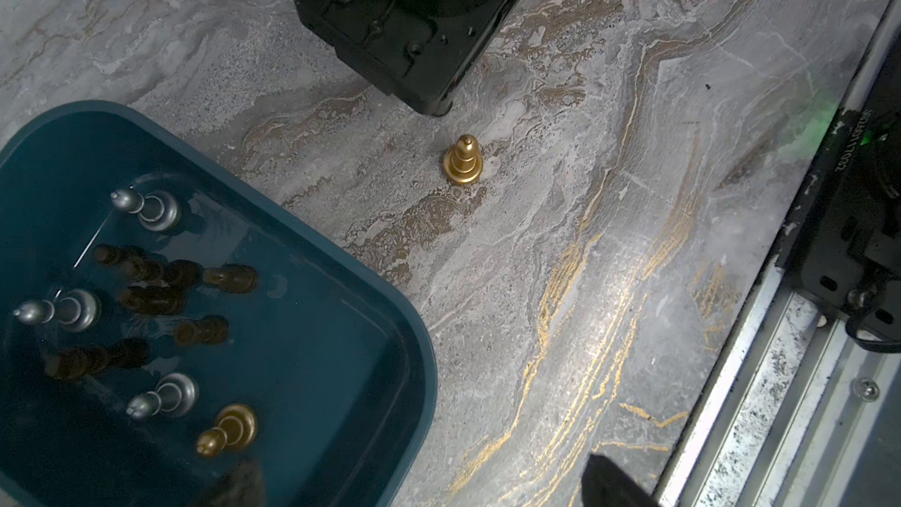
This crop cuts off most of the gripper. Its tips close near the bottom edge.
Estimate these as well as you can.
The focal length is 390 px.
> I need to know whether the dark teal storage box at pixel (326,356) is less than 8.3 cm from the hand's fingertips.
no
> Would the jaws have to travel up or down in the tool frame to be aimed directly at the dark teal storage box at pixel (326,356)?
down
